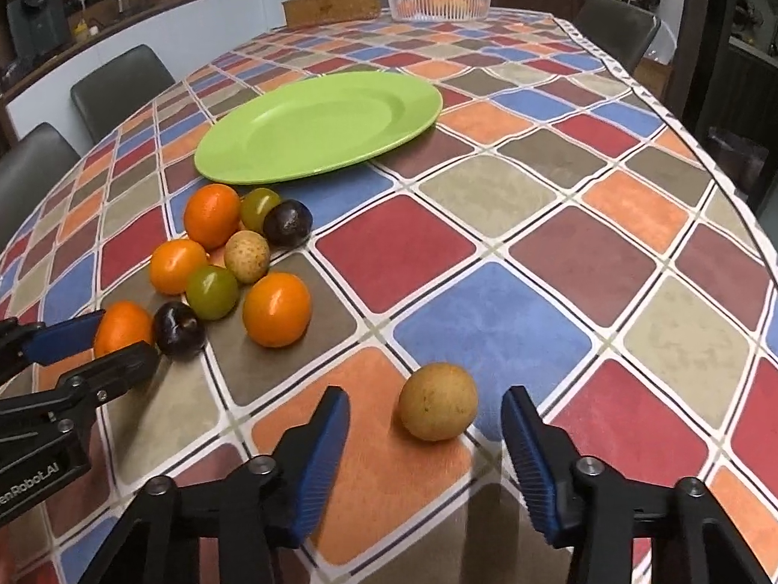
Q1. Looking at the picture, what's the actual width of the small round tan fruit at pixel 438,399? I need it in meters.
A1. Probably around 0.027 m.

Q2. What's the 3D distance the white basket at pixel 431,3 to the orange at pixel 277,307? I need it in meters.
A2. Approximately 0.821 m.

